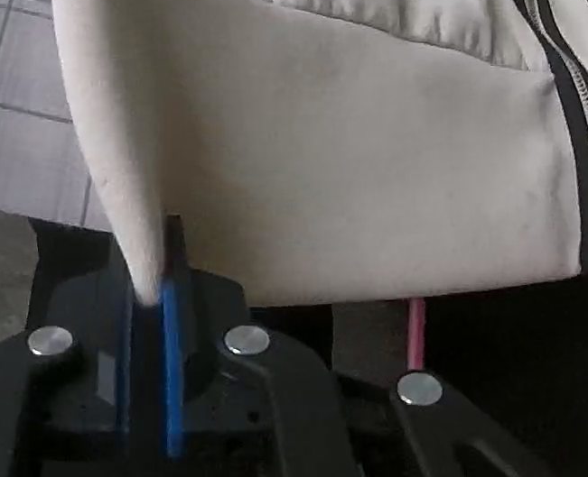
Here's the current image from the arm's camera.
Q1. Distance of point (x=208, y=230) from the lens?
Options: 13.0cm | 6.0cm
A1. 13.0cm

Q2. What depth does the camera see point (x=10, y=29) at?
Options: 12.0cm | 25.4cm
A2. 12.0cm

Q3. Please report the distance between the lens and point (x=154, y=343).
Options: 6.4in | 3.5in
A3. 3.5in

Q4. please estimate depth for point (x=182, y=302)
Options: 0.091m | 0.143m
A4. 0.091m

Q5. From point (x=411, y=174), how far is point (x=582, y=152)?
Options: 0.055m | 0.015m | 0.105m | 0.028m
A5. 0.105m

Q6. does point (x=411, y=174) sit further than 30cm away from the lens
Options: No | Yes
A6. No

